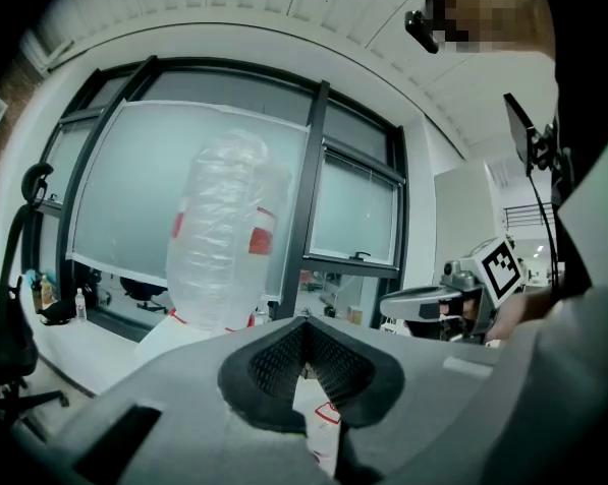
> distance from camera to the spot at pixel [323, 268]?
Around 950mm.
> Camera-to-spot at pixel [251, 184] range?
Around 289mm.
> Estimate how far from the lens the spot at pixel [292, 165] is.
Around 963mm.
